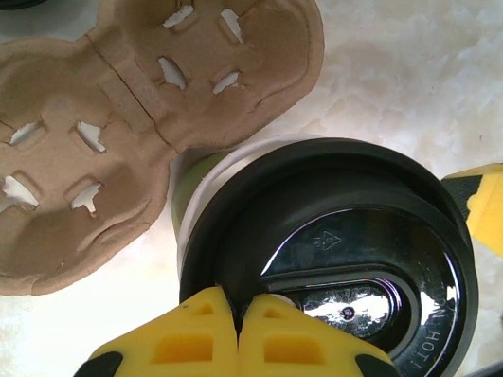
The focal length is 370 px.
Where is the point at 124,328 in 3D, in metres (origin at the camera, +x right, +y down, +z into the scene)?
(-0.079, 0.087, 0.230)

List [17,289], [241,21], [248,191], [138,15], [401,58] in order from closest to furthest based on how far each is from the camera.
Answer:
[248,191] < [17,289] < [138,15] < [241,21] < [401,58]

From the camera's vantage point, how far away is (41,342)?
0.215m

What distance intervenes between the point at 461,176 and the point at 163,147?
5.35 inches

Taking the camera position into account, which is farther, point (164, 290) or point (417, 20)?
point (417, 20)

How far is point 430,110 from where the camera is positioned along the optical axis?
0.288 metres

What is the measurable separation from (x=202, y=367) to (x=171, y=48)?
195 mm

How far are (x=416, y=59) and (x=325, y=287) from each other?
0.789 ft

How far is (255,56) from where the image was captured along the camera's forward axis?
0.753 feet

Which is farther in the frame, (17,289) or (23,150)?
(23,150)

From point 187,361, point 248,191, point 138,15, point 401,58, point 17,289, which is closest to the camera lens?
point 187,361

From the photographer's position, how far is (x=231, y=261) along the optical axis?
0.303 ft

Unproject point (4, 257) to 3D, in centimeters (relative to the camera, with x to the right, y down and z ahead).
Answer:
(-12.0, 3.3, 17.6)

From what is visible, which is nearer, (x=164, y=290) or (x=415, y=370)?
(x=415, y=370)

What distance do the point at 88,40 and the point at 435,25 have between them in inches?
9.79

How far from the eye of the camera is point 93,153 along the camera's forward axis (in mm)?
209

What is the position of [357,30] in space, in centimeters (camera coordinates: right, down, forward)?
(7.4, -11.0, 25.8)

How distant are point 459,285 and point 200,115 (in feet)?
0.496

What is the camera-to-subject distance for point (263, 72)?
0.219 meters

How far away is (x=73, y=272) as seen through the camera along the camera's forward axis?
0.172 m

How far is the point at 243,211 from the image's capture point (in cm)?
9.7

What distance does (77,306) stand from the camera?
21.9 centimetres

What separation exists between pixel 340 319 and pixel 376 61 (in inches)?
8.52
